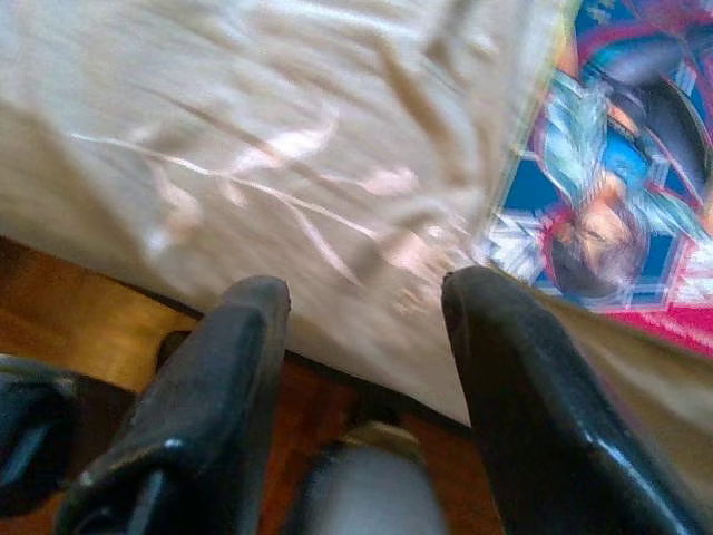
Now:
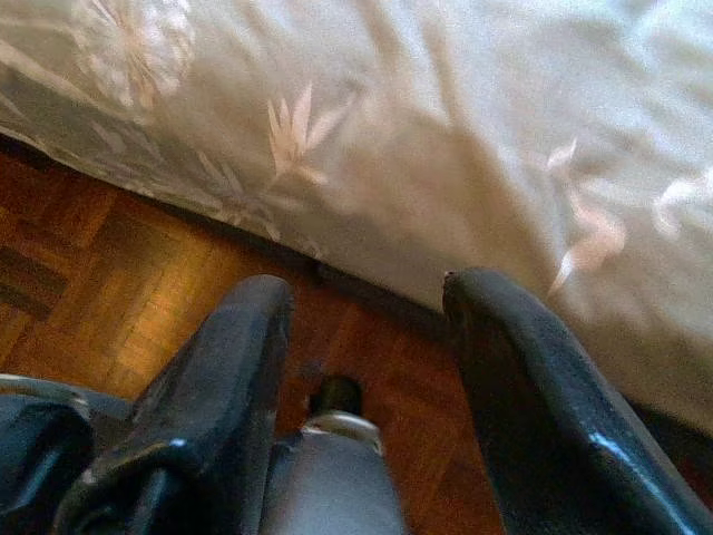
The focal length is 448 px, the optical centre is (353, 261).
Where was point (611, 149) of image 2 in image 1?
[194, 126]
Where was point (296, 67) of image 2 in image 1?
out of view
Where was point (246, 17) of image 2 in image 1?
out of view
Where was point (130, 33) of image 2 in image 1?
out of view
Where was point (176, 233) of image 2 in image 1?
hidden
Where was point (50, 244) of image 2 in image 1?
out of view
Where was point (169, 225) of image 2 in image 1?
hidden
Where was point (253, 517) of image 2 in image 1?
on the gripper
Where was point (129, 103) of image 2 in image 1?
out of view
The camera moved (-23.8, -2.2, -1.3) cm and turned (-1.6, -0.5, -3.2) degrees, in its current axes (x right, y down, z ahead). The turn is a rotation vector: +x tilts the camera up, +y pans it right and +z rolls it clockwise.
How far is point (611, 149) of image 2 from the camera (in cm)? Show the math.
Same point in image 1: (194, 126)
Lens distortion: small
With the camera's turn undone = (194, 126) rotated by (1.6, 0.5, 3.2) degrees = (205, 104)
Shift in x = 205 − 611 = -406 px
Pixels from centre = 205 − 353 = -148 px
Depth = (focal length × move right − pixels from centre × move ahead) ÷ shift = (448 × (-23.8) − (-148) × (-1.3)) ÷ (-406) = (-10662.4 − 192.4) ÷ (-406) = -10854.8 ÷ (-406) = 26.7 cm
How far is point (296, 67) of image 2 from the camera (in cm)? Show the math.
Same point in image 1: out of view, so can't triangulate
Depth ≈ 27.4 cm
